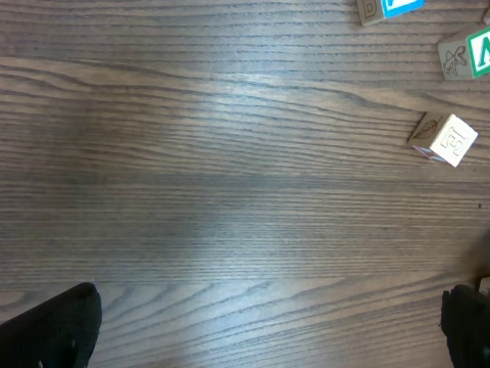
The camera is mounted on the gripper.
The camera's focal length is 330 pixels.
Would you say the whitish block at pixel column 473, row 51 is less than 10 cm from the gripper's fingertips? No
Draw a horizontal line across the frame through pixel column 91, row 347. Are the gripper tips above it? Yes
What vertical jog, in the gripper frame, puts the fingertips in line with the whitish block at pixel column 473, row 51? Up 5.5 cm
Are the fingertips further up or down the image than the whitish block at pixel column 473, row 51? Down
